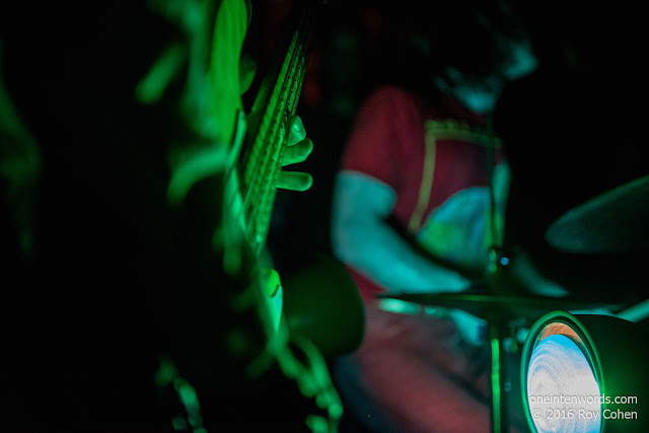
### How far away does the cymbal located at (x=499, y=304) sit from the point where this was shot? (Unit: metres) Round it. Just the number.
1.3

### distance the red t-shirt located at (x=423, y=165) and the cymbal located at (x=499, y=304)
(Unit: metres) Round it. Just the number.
0.5

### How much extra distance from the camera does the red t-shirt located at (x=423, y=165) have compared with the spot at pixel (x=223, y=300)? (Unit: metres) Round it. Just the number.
0.8

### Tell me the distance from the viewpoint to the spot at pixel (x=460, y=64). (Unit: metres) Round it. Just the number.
1.9

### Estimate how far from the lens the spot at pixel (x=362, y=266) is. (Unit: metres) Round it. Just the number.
1.7

